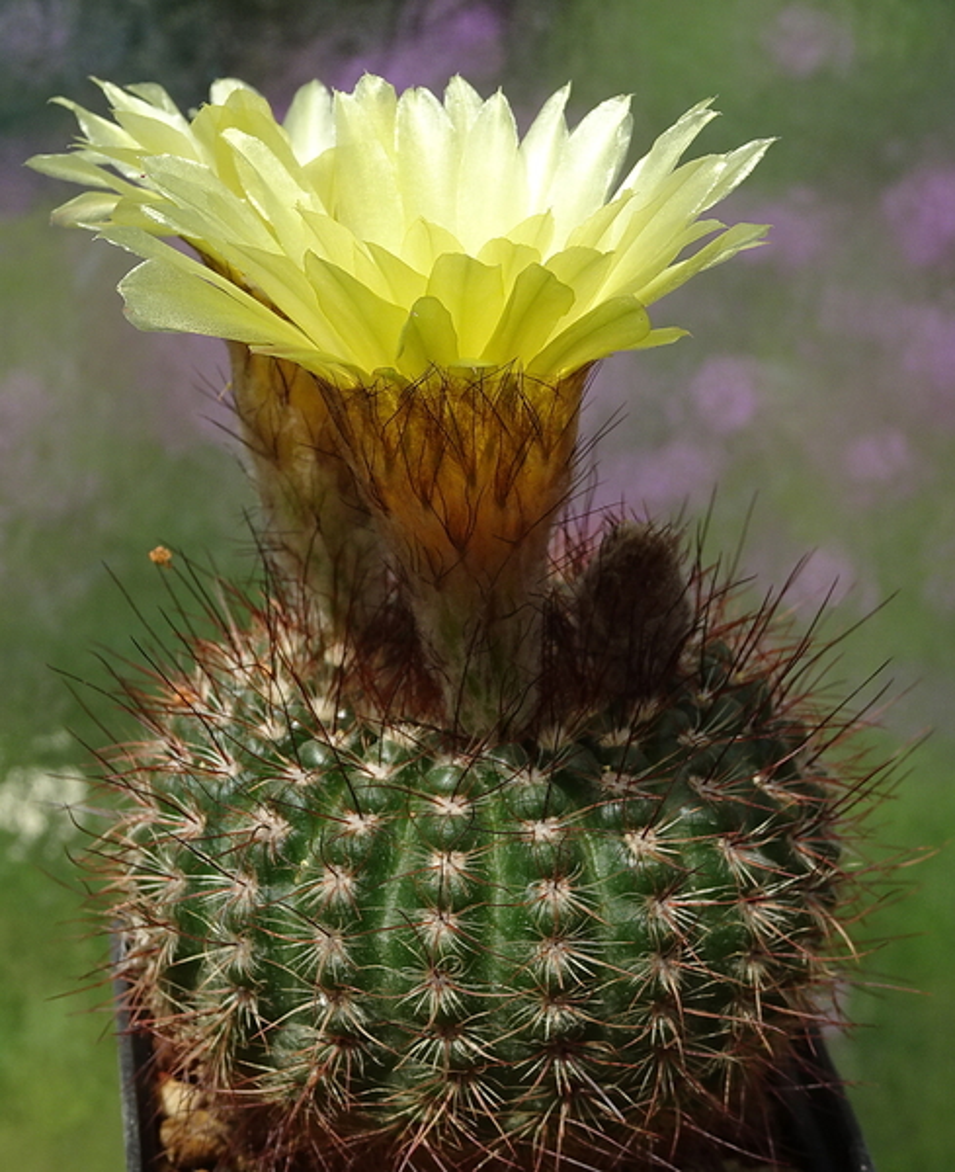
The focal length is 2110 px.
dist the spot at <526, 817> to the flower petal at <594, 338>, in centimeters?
5.4 cm
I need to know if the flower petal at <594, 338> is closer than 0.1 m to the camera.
nope
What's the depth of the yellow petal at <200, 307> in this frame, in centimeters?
20.7 cm
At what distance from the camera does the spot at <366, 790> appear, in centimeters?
23.1 cm
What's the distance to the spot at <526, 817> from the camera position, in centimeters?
22.8 cm
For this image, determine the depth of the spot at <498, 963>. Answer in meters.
0.224 m
